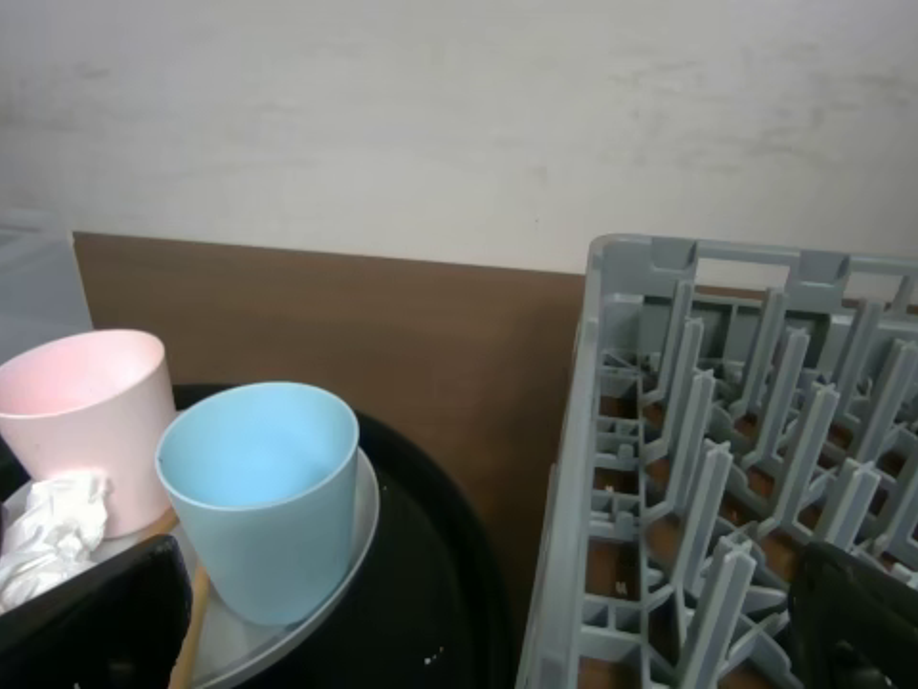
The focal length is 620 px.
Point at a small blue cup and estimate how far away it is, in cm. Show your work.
Position in the image: (259, 450)
Opposite edges: (246, 620), (262, 383)
Size in the image = sqrt((262 - 246)^2 + (620 - 383)^2) = 238 px
Real size: about 9.7 cm
Distance from the camera = focal length * real size / size in the image = 620 * 9.7 / 238 = 25.3 cm
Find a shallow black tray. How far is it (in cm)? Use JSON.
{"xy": [415, 632], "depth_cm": 26.8}
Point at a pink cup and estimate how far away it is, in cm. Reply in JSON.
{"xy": [79, 385], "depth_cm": 31.3}
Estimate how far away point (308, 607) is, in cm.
25.2
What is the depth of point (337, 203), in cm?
63.8
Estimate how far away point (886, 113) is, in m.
0.510
